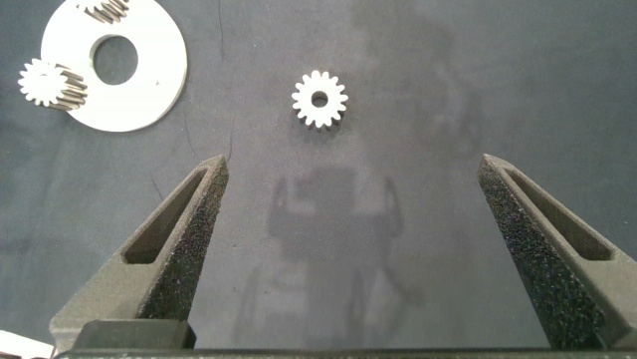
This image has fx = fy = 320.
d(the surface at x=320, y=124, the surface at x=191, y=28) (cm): 16.5
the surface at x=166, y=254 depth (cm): 8.0
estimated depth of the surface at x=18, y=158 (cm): 32.5
